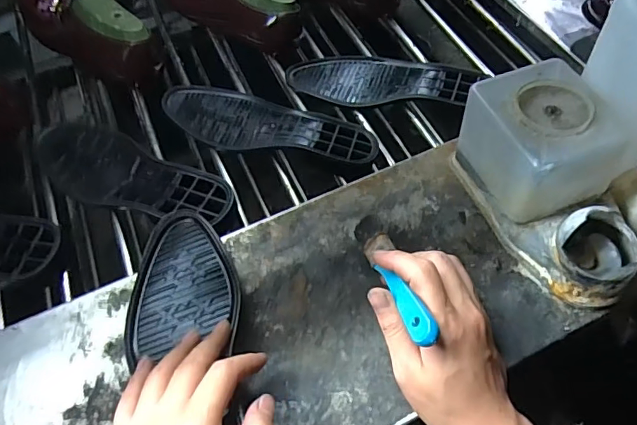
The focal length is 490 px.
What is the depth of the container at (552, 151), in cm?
45.4
